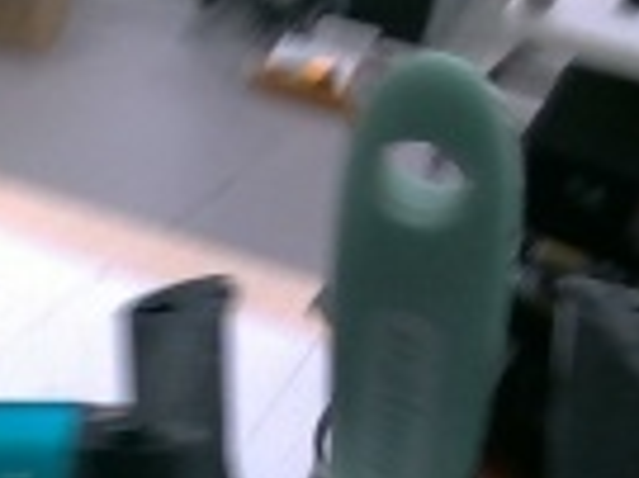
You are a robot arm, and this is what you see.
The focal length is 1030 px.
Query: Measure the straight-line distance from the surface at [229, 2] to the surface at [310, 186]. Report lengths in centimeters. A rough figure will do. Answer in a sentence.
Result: The distance separating the surface at [229, 2] and the surface at [310, 186] is roughly 153cm.
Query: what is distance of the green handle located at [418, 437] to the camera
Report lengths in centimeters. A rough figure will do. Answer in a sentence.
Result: Measured from the camera, the green handle located at [418, 437] is 11cm away.
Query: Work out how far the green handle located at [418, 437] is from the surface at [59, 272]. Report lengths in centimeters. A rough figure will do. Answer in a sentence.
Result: The 3D distance between the green handle located at [418, 437] and the surface at [59, 272] comes to 49cm.
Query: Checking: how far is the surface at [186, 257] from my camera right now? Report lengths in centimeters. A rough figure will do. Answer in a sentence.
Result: The surface at [186, 257] appears at a camera distance of 62cm.
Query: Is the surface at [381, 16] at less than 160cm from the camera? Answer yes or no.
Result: no
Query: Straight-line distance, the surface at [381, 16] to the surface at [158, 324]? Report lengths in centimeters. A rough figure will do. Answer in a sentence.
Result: The surface at [381, 16] and the surface at [158, 324] sit about 339cm from each other.
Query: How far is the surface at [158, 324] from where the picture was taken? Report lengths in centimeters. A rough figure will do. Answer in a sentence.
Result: In camera coordinates, the surface at [158, 324] has a depth of 10cm.
